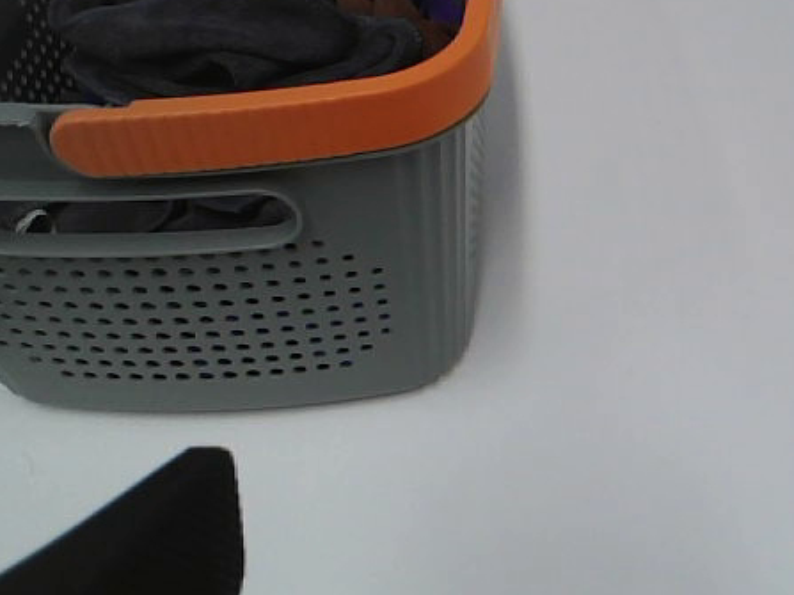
For alignment with the towel near (x=196, y=22), the direction of travel is left.
The depth of the towel near (x=196, y=22) is 0.446 m.
